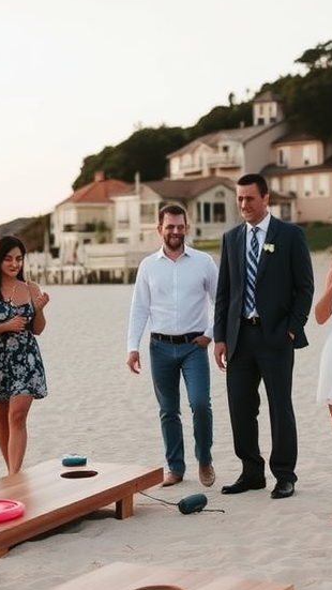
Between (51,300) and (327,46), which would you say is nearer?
(51,300)

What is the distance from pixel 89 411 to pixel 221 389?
227 cm

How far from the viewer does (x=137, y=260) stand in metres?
57.4

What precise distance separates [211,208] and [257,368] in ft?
224

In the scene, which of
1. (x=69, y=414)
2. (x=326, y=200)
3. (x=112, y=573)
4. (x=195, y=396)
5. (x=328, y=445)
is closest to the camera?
(x=112, y=573)

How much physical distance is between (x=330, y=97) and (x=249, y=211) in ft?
225

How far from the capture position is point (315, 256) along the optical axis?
50.3m

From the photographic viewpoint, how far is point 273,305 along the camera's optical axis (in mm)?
7516

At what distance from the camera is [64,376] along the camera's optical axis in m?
15.3

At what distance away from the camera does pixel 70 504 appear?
6656mm

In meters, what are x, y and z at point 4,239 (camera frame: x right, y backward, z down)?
(-1.11, -7.46, -0.38)

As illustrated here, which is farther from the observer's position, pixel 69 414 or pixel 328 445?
pixel 69 414

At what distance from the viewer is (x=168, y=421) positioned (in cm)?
817

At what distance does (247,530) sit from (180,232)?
241 centimetres

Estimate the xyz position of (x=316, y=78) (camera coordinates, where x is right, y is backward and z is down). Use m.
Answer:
(10.40, -75.20, -14.92)

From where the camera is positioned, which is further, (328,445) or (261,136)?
(261,136)

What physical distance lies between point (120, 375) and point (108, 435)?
15.5 ft

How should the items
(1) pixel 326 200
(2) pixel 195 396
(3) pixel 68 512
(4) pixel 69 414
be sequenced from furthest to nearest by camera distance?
(1) pixel 326 200
(4) pixel 69 414
(2) pixel 195 396
(3) pixel 68 512

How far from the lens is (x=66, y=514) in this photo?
6.63 metres

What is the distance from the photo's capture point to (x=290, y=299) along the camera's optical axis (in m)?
7.62

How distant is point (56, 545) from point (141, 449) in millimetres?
3372

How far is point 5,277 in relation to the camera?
768 centimetres

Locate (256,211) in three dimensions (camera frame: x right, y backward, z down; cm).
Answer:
(63, -755, -58)
